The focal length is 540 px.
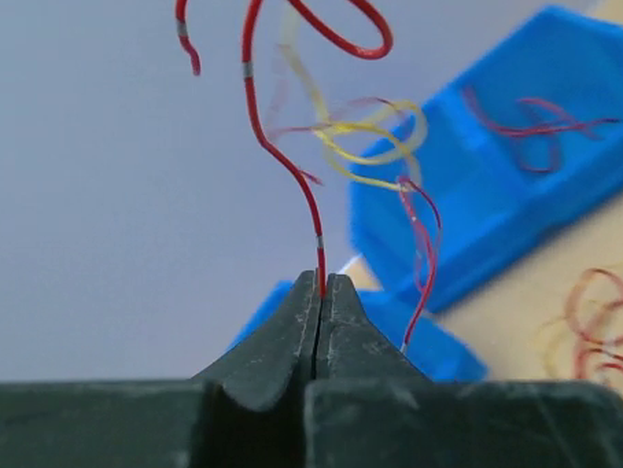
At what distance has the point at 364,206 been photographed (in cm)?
56.6

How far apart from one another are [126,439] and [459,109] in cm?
51.6

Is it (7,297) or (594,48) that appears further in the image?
(7,297)

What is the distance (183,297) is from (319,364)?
0.658 meters

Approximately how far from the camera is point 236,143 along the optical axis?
0.688m

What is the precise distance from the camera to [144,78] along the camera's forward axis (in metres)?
0.640

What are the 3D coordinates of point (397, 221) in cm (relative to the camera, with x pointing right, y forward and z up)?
(10.0, 62.3, 1.5)

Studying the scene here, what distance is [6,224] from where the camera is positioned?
0.639m

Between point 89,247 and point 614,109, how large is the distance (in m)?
0.610

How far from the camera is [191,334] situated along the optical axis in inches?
28.86

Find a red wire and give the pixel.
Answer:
[249,77]

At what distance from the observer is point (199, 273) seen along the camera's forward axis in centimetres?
71.6

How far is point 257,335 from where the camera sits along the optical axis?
0.322ft

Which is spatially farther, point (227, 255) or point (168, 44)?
point (227, 255)

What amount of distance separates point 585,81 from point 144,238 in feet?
1.831

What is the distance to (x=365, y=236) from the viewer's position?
20.06 inches

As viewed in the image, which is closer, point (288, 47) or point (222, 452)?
point (222, 452)

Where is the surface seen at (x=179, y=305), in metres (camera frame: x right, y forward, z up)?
(-0.173, 0.719, -0.093)
